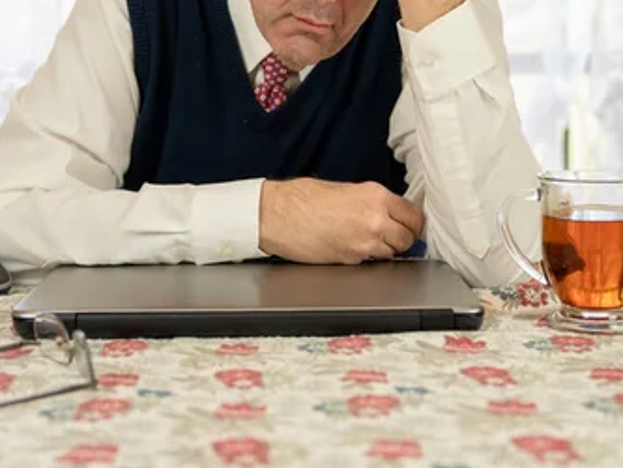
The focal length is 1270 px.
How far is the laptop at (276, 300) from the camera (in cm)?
102.8
